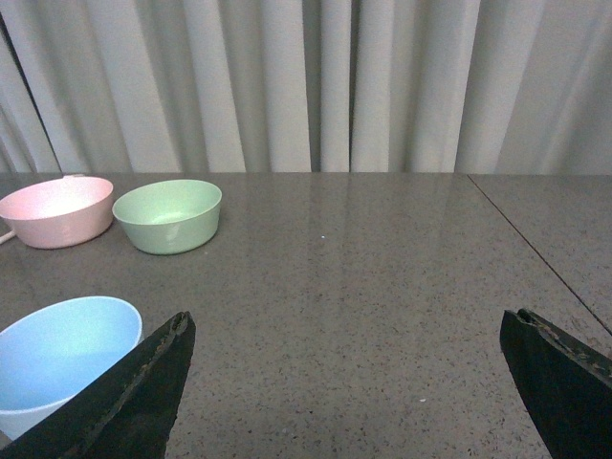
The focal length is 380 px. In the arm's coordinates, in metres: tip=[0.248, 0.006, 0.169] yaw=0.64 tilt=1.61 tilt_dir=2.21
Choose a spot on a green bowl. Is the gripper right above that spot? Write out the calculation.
Green bowl: pixel (173, 225)
Where the gripper would land: below the picture
Gap right in the picture ≈ -0.148 m
Gap up in the picture ≈ 0.266 m
Picture right, in the arm's axes = (cos(yaw), sin(yaw)) = (cos(0.64), sin(0.64)) = (0.802, 0.597)
Picture up, in the arm's axes = (-sin(yaw), cos(yaw)) = (-0.597, 0.802)
Move = gap right × picture right + gap up × picture up = -0.148 × (0.802, 0.597) + 0.266 × (-0.597, 0.802) = (-0.277, 0.125) m
New position = tip + move = (0.248, 0.006) + (-0.277, 0.125) = (-0.029, 0.131) m
Distance to move = √((-0.277)² + 0.125²) = 0.304 m
Lined up (within 0.02 m)? 0.304 ≥ 0.02, so no
